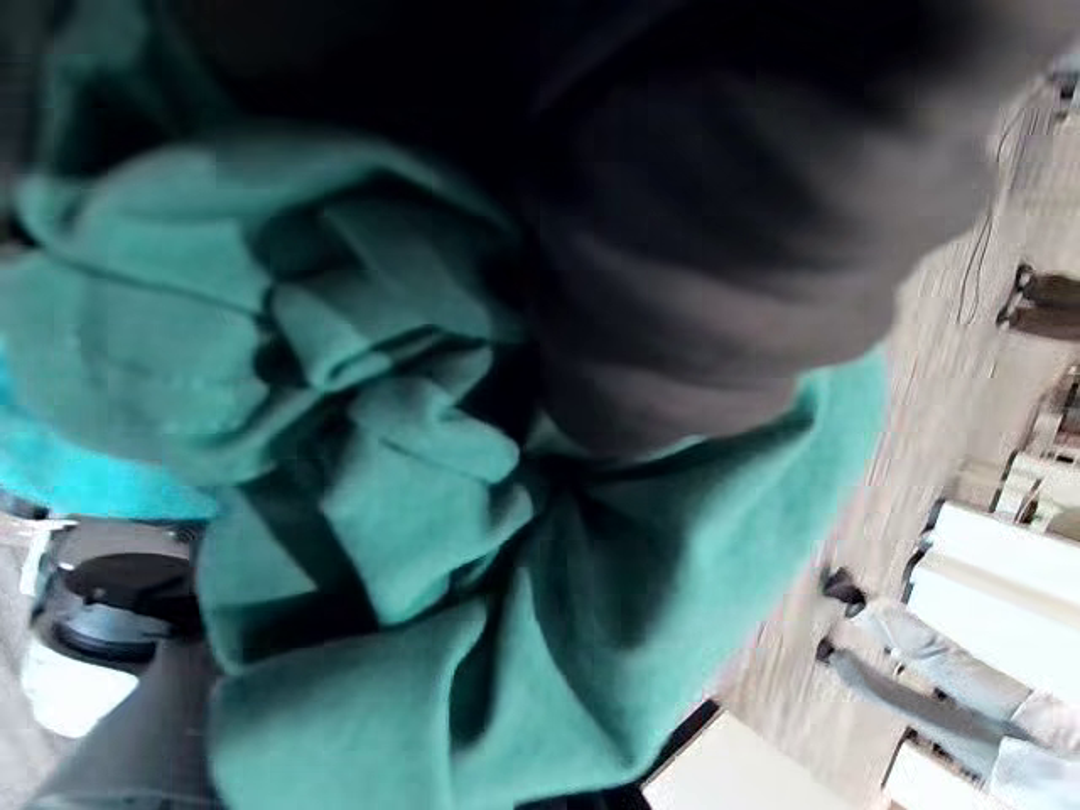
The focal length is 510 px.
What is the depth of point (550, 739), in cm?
7.6
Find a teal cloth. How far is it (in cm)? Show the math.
Position in the image: (436, 515)
Opposite edges: (213, 767), (487, 201)
Span in the image = √((487 - 213)² + (767 - 201)²) = 629 px
Real span ≈ 8.7 cm
Depth = focal length × real span / span in the image = 510 × 8.7 / 629 = 7.1 cm
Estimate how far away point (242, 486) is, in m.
0.082
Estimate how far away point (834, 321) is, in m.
0.064
